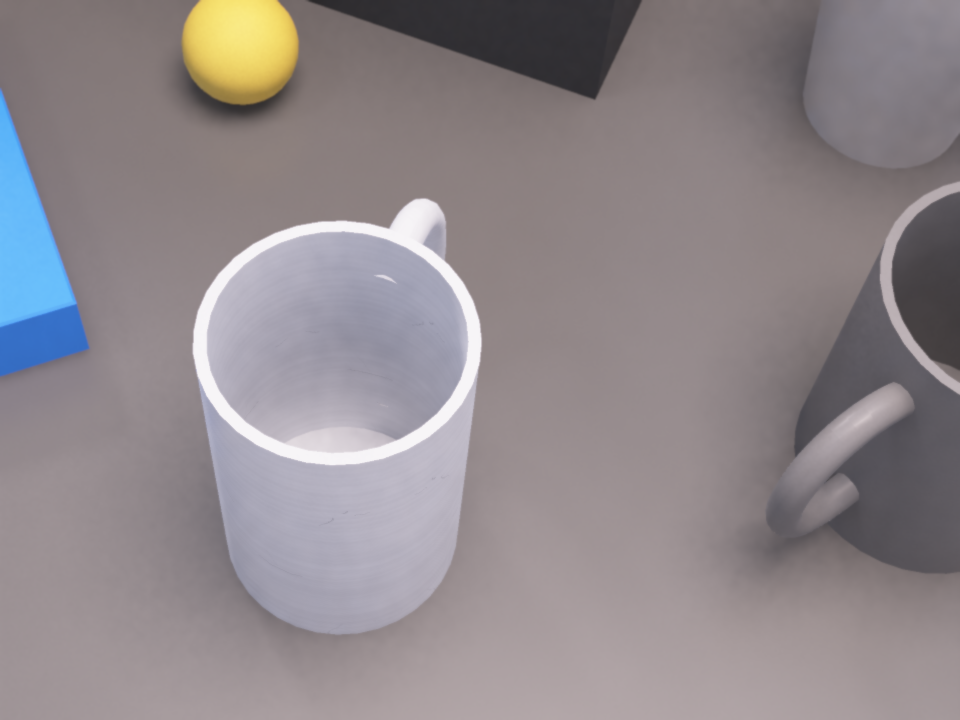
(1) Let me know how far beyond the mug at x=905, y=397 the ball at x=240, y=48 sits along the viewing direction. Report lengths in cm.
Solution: Approximately 10.9 centimetres
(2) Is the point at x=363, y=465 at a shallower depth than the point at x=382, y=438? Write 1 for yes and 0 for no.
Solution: 1
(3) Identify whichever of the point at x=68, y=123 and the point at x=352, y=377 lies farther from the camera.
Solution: The point at x=68, y=123
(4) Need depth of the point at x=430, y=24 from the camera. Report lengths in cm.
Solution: Approximately 55.5 centimetres
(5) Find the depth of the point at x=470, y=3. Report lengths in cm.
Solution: Approximately 53.9 centimetres
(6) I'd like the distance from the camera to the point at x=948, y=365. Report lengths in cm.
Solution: Approximately 50.1 centimetres
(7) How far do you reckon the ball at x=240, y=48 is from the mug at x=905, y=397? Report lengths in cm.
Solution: Approximately 24.7 centimetres
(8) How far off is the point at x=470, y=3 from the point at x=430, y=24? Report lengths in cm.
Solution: Approximately 2.2 centimetres
